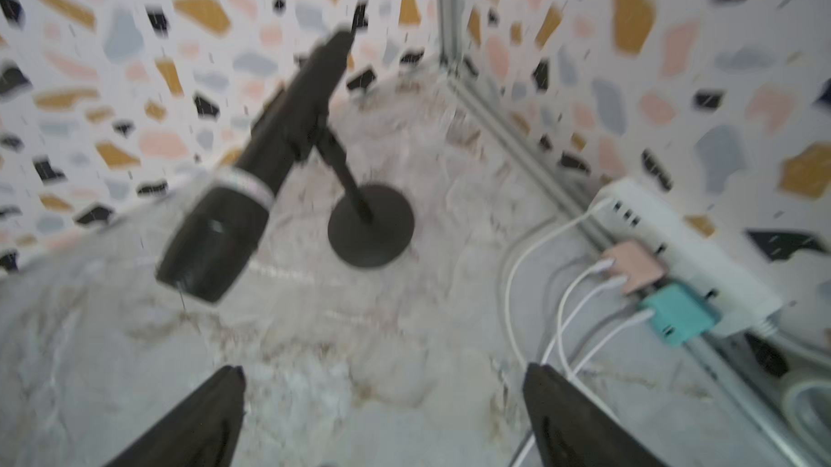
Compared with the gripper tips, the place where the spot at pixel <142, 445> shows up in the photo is lower.
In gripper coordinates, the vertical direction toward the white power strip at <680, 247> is down.
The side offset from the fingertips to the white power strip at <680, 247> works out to 27 centimeters to the right.
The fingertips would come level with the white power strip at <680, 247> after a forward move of 18 centimeters.
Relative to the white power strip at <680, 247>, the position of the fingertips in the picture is lower.
